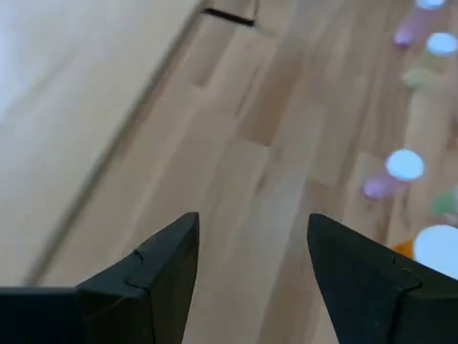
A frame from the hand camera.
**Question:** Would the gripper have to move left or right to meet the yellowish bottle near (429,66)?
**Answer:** Right

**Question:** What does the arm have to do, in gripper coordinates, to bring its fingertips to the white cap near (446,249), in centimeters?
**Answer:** Right by 14.2 centimetres, down by 6.9 centimetres, forward by 9.0 centimetres

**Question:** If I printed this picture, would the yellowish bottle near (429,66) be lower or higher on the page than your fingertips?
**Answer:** Higher

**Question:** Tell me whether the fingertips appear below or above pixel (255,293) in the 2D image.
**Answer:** Above

